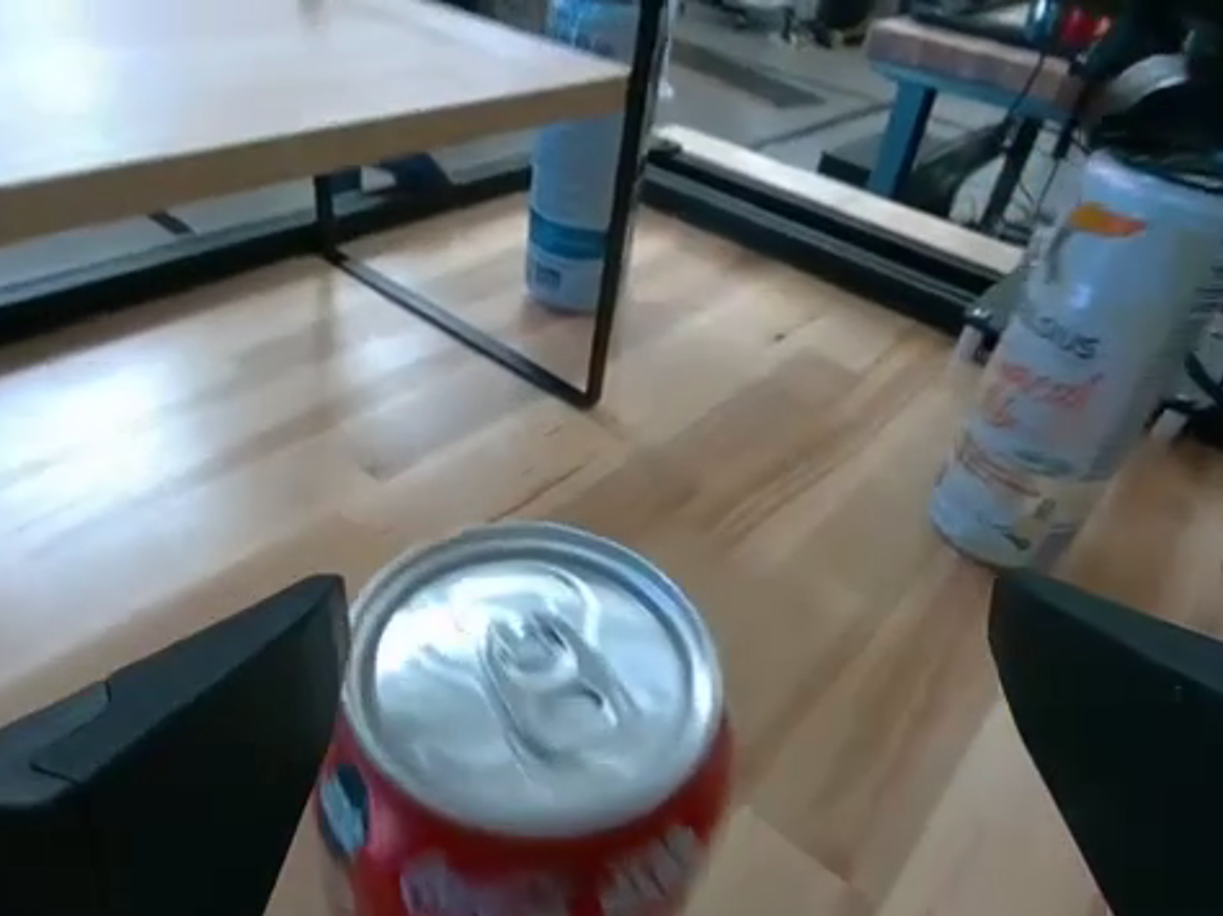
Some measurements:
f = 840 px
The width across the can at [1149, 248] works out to 2.2in.
